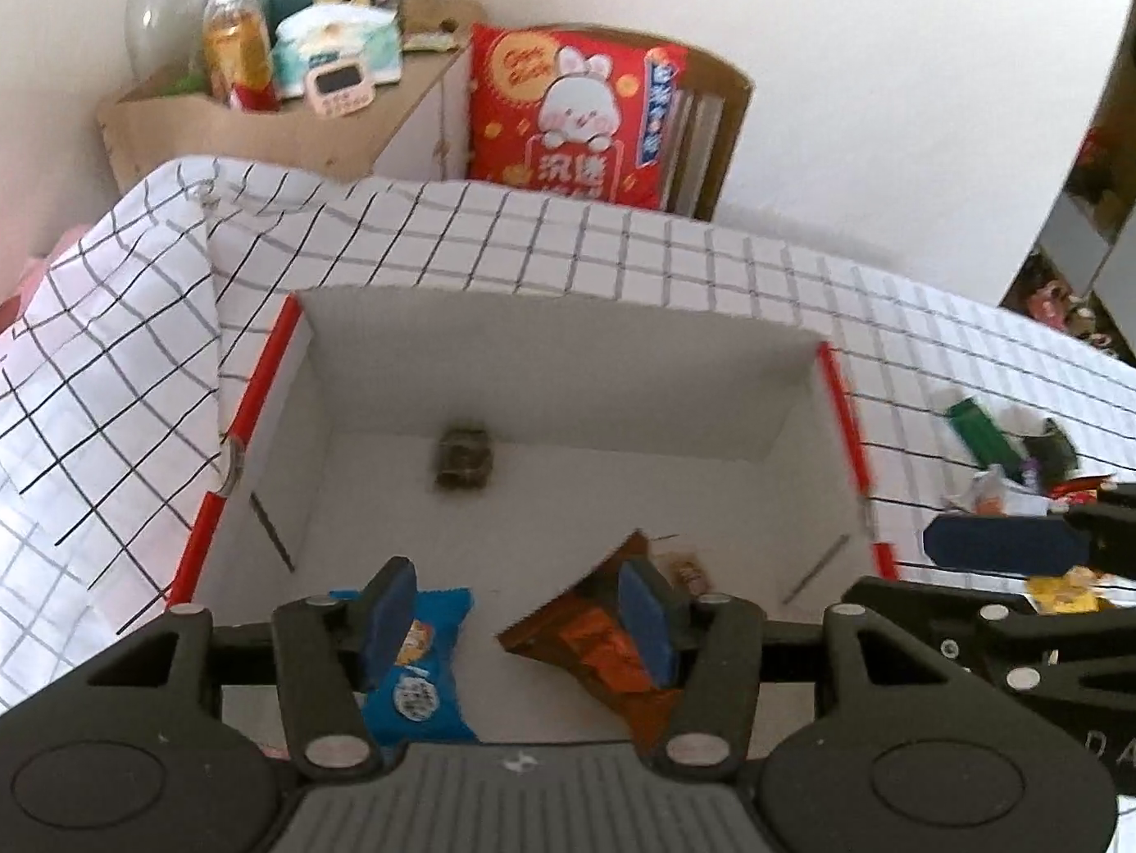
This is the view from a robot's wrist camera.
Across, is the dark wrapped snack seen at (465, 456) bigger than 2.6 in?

no

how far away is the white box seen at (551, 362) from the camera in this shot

0.318 m

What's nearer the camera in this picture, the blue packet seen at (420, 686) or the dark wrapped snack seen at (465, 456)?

the blue packet

